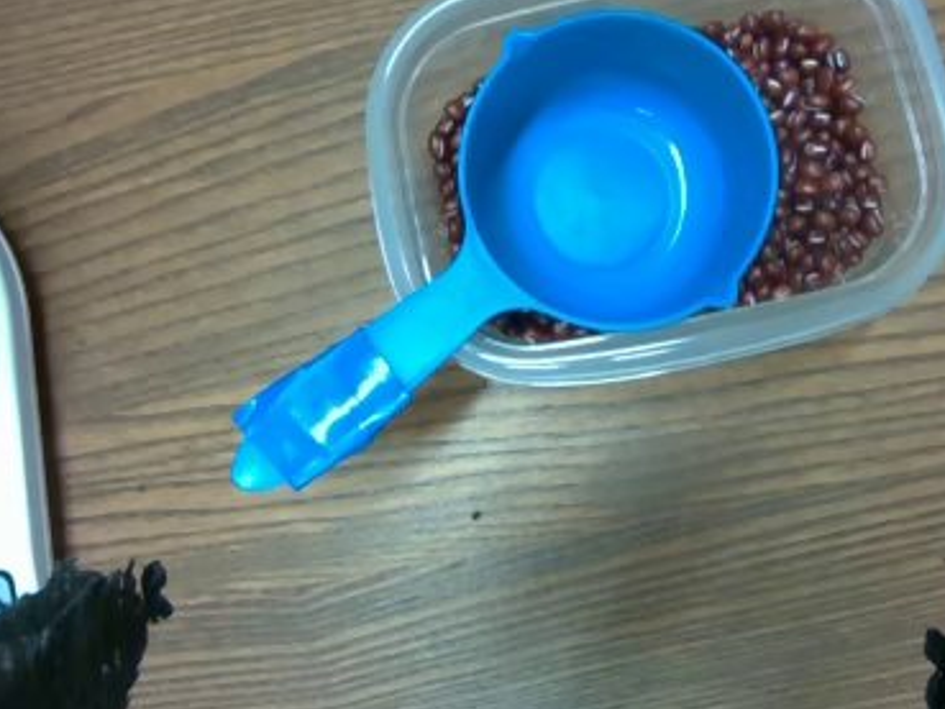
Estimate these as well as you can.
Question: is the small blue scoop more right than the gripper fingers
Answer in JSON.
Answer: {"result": true}

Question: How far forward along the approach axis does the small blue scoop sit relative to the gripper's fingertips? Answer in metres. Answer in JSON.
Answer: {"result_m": 0.185}

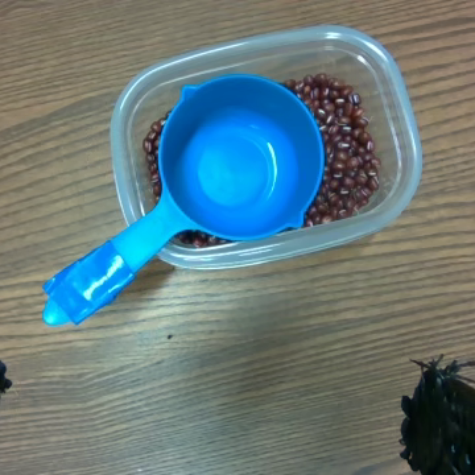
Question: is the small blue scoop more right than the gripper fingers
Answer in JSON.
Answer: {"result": true}

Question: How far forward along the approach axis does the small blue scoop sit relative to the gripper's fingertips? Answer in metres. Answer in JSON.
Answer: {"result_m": 0.186}

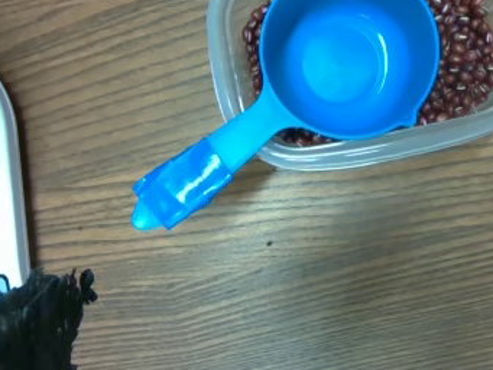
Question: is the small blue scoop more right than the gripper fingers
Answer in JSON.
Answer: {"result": true}

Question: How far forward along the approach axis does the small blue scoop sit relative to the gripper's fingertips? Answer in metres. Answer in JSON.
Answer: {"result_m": 0.191}

